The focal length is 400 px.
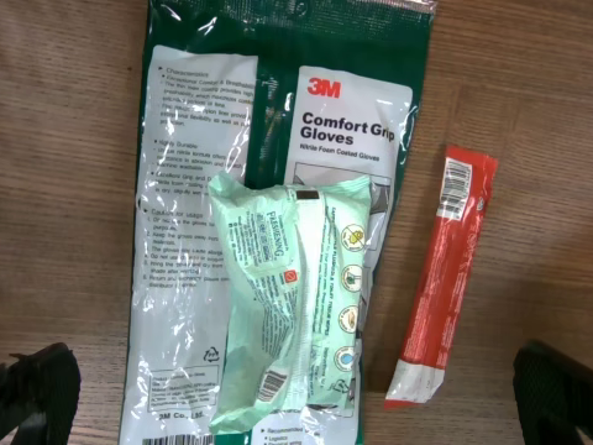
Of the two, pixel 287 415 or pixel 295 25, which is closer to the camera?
pixel 295 25

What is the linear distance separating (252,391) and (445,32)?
0.688ft

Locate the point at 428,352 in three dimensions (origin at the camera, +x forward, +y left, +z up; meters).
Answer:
(0.221, -0.073, -0.073)

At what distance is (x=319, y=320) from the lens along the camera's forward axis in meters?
0.184

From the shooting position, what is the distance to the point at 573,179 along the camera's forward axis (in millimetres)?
233

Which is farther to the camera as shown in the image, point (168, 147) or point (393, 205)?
point (393, 205)

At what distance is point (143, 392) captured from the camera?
0.655 feet

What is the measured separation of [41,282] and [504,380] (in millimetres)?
275

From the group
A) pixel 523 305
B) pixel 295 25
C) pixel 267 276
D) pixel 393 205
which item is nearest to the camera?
pixel 267 276

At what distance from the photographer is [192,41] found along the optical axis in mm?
190

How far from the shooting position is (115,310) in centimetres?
21.7

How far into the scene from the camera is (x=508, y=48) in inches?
8.66

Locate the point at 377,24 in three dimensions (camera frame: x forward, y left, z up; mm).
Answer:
(202, -41, 100)

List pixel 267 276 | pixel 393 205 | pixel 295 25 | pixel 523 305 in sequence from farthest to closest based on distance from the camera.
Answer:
pixel 523 305, pixel 393 205, pixel 295 25, pixel 267 276

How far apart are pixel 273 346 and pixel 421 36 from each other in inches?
6.80

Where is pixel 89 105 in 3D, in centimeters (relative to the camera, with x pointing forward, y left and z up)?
(20.3, 10.4, 5.9)

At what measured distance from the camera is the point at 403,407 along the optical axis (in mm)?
241

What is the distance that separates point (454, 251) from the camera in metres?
0.220

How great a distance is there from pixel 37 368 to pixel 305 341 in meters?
0.128

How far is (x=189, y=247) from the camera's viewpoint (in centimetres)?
19.7

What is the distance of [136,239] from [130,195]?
28 mm

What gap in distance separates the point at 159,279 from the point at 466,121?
0.605 feet

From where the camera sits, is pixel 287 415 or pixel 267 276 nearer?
pixel 267 276
